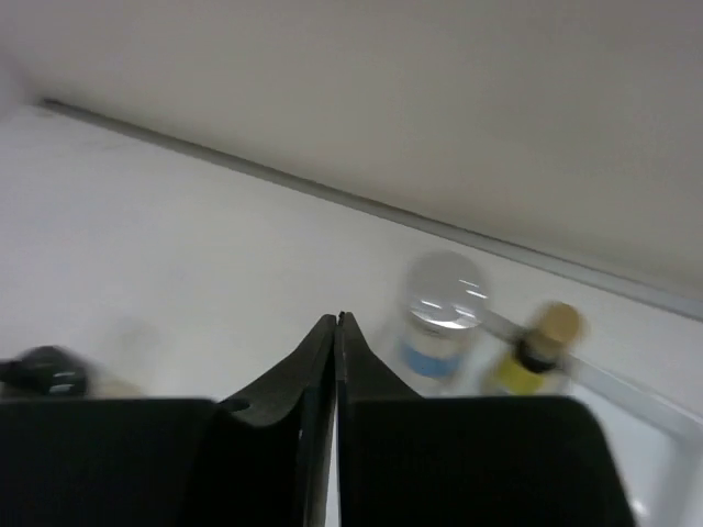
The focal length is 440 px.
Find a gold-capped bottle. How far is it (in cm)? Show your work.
Pixel: (533, 359)
Endpoints: (518, 340), (555, 372)
Size in pixels = sqrt((555 - 518)**2 + (372 - 340)**2) = 49 px
Actual size ~ 3.2 cm
Depth = focal length * actual size / size in pixels = 440 * 3.2 / 49 = 28.7 cm
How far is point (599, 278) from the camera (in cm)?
45.2
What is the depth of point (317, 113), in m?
0.46
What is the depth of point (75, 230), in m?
0.53
